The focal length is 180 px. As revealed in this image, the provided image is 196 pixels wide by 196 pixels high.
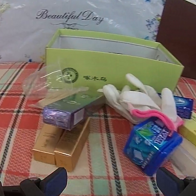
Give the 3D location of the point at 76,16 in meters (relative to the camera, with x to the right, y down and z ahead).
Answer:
(-0.059, -0.213, 0.436)

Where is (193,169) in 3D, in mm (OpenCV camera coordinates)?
(148, 108, 237)

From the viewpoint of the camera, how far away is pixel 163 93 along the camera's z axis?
11.82 inches

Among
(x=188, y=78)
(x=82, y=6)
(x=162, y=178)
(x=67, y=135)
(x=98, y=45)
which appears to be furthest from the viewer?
(x=188, y=78)

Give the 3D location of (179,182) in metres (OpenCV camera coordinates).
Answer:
(0.051, 0.052, 0.096)

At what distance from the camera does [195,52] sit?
51.0 centimetres

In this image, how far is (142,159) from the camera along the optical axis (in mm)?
221

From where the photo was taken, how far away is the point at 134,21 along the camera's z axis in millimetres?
454

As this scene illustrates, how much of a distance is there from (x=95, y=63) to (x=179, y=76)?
0.181 metres

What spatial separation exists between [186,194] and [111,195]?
0.466 feet

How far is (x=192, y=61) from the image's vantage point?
52.5 cm

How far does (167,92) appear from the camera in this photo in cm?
29.9

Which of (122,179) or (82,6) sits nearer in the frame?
(122,179)

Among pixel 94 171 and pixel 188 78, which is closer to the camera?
pixel 94 171

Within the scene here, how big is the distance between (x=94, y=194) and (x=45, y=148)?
0.082 metres

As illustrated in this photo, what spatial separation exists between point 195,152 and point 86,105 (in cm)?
20.7

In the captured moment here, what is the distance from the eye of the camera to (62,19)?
43.7 centimetres

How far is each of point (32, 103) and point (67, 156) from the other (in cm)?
15.7

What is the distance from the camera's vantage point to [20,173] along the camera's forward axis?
7.88 inches

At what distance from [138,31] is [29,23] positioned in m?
0.293

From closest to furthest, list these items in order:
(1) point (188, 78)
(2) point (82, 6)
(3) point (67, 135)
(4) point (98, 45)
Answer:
(3) point (67, 135)
(2) point (82, 6)
(4) point (98, 45)
(1) point (188, 78)

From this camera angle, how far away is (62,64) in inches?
13.23

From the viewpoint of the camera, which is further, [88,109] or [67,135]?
[88,109]
